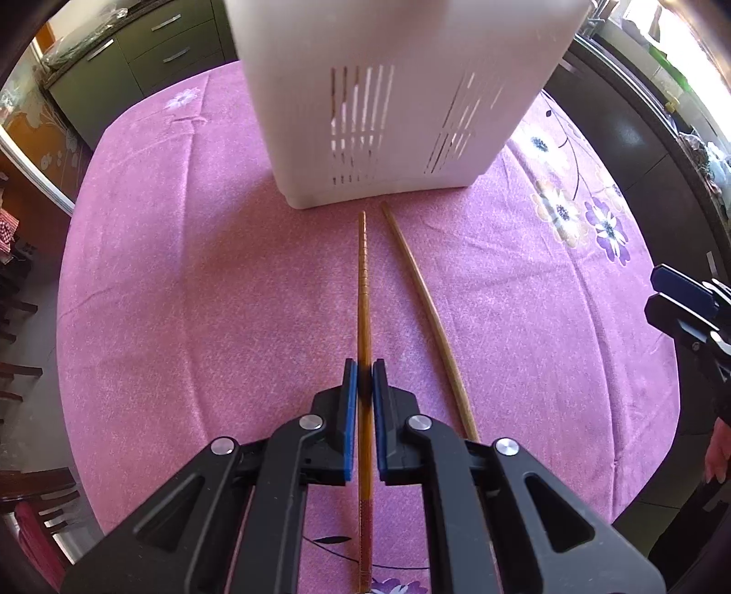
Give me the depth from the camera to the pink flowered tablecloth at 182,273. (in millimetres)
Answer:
150 mm.
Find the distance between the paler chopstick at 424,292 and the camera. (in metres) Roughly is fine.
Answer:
0.15 m.
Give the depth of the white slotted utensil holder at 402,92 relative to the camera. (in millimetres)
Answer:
90 mm.
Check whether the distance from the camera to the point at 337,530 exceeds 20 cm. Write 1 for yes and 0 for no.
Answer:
0
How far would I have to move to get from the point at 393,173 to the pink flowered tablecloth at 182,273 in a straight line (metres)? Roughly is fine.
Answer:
0.14 m.
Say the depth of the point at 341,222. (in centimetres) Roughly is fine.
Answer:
17 cm.
